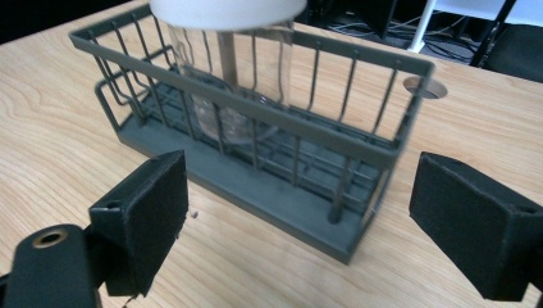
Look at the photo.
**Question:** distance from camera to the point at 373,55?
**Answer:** It's about 17.9cm away.

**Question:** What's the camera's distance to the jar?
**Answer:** Somewhere near 15.1cm.

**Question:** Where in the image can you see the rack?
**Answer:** 359,148

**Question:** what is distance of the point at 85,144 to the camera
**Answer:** Approximately 26.4cm.

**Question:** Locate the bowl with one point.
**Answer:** I don't see the bowl anywhere in the frame.

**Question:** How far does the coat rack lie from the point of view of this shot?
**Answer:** I don't see a coat rack.

